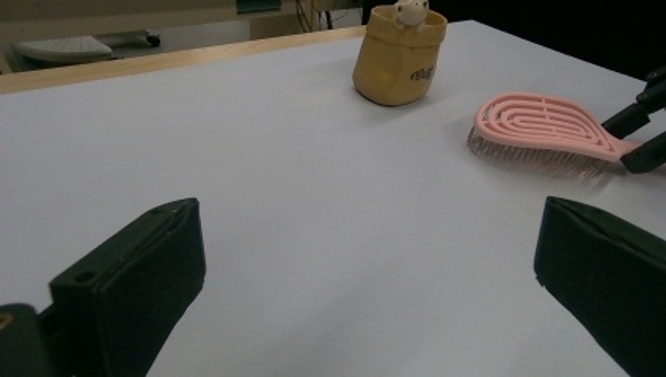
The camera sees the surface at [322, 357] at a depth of 154mm.
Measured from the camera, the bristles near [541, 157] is 292mm away.
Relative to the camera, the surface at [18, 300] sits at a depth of 158mm.
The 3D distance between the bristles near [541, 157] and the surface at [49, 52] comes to 1874mm.
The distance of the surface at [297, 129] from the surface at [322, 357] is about 191mm.
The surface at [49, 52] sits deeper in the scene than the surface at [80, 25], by 305mm.
